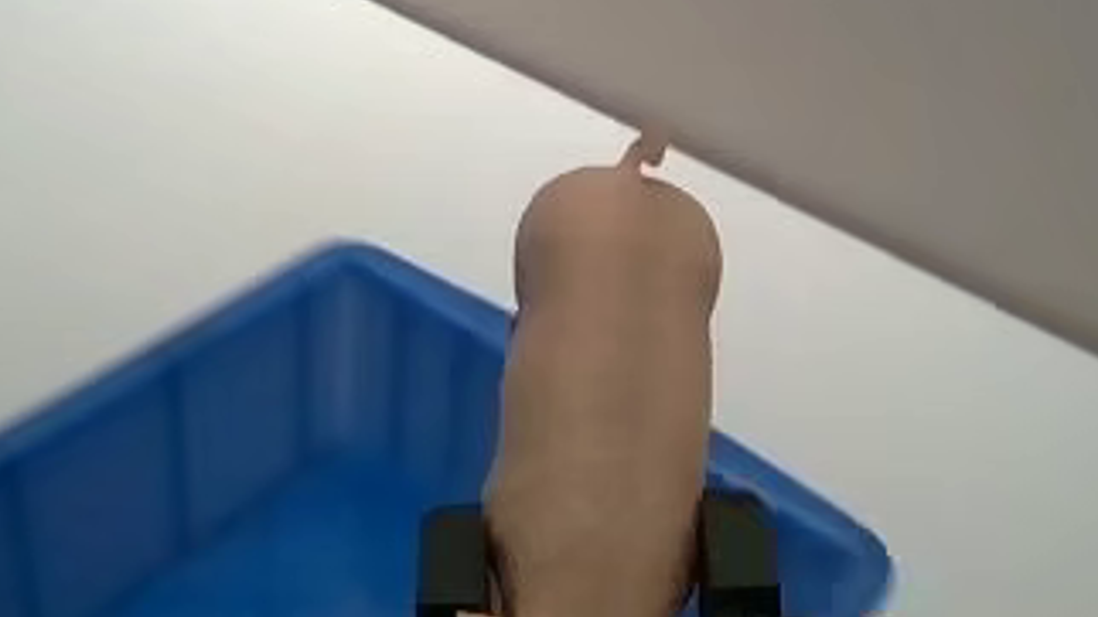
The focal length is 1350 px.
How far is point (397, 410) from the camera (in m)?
0.392
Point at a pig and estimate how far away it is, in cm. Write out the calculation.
Pixel: (595, 492)
Edge pixels: (490, 481), (705, 483)
Apparent span = sqrt((705 - 490)^2 + (483 - 481)^2) = 215 px
Real span: about 2.7 cm
Depth = focal length * real span / apparent span = 1350 * 2.7 / 215 = 17.0 cm
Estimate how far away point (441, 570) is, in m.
0.160
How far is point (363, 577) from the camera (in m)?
0.370
